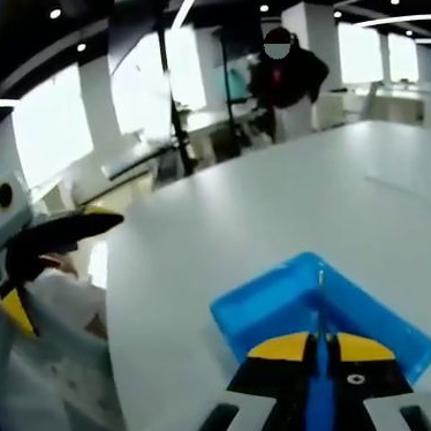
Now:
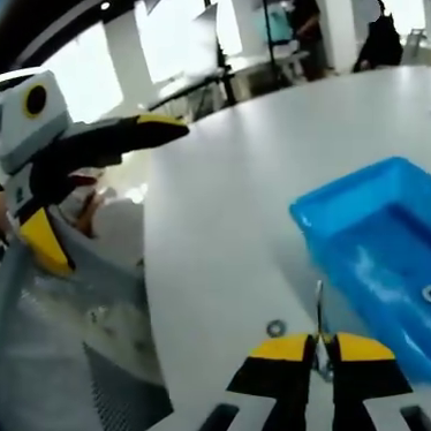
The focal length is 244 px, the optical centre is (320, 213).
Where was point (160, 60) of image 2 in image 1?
[128, 111]
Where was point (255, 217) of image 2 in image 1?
[194, 303]
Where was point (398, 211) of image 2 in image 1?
[313, 299]
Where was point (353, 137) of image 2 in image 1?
[287, 218]
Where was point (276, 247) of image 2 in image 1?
[210, 333]
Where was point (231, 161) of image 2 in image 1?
[178, 243]
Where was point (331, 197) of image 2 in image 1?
[247, 296]
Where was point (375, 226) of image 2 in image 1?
[293, 315]
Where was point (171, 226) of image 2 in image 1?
[127, 306]
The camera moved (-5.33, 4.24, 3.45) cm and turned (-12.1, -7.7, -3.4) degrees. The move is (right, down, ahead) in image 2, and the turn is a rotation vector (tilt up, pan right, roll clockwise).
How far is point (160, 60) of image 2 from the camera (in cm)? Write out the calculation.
In image 1: (128, 111)
Lens distortion: too large to triangulate
Estimated depth ≈ 251.3 cm
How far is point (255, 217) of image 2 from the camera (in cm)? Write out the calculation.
In image 1: (194, 303)
Lens distortion: too large to triangulate
Estimated depth ≈ 27.2 cm
